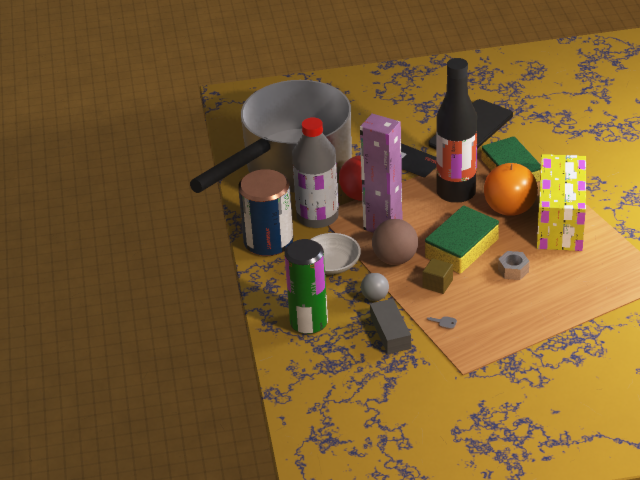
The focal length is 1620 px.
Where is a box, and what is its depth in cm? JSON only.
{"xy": [562, 202], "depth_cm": 232.0}
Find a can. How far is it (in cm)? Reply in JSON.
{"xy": [266, 212], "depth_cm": 232.7}
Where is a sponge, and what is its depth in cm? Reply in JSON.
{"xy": [462, 238], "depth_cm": 233.6}
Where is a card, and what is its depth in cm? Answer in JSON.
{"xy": [417, 161], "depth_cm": 254.0}
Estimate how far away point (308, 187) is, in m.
2.38
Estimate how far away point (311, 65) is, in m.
4.40
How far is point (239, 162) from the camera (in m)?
2.39
